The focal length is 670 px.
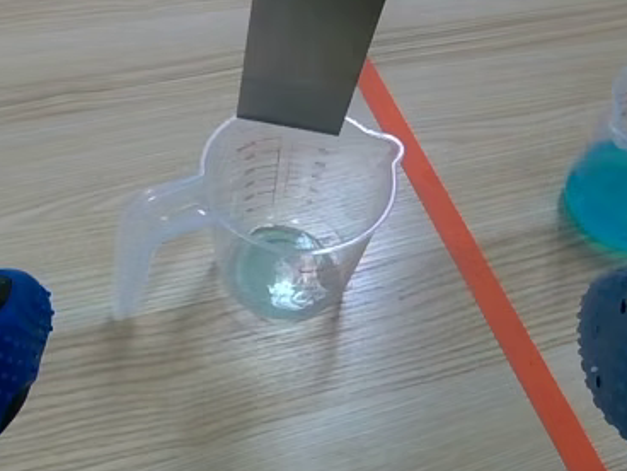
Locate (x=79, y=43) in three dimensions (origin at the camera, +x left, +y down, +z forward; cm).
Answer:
(16.9, -13.8, 47.7)

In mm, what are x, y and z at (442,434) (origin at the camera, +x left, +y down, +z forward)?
(-66, 104, 349)

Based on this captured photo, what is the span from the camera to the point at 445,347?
37.8 centimetres

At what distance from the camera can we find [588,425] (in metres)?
0.362

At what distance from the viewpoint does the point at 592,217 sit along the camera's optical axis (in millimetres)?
423

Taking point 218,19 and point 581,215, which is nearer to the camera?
point 581,215

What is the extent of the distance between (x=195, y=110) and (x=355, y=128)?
0.156 m

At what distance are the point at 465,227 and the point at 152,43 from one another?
258mm

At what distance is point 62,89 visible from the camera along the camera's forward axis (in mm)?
449

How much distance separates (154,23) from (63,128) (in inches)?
4.80

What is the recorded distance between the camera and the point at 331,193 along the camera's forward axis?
0.376m

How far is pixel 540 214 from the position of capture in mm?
445

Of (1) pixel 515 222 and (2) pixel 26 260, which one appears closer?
(2) pixel 26 260

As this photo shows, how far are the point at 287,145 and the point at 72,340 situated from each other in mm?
155

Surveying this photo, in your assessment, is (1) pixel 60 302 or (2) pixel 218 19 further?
(2) pixel 218 19

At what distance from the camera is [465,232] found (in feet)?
1.403

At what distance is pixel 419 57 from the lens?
0.520 m

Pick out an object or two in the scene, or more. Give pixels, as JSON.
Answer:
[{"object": "clear measuring beaker", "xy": [300, 214]}]
